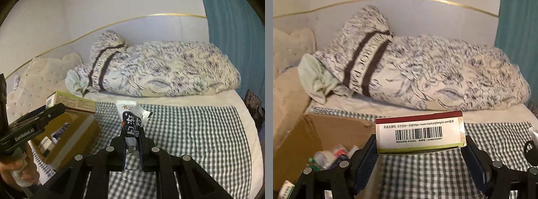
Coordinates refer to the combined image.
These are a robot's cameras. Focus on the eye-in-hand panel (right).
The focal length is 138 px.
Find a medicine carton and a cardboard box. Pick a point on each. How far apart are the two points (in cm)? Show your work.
Medicine carton: pixel (420, 131), depth ≈ 10.4 cm
Cardboard box: pixel (314, 138), depth ≈ 30.8 cm
Offset across the image ≈ 32.6 cm
Depth offset = 30.8 - 10.4 = 20.4 cm
Distance = √(offset across the image² + depth offset²) = √(32.6² + 20.4²) = 38.5 cm
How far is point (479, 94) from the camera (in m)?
0.59
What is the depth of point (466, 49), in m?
0.77
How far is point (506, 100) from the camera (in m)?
0.63
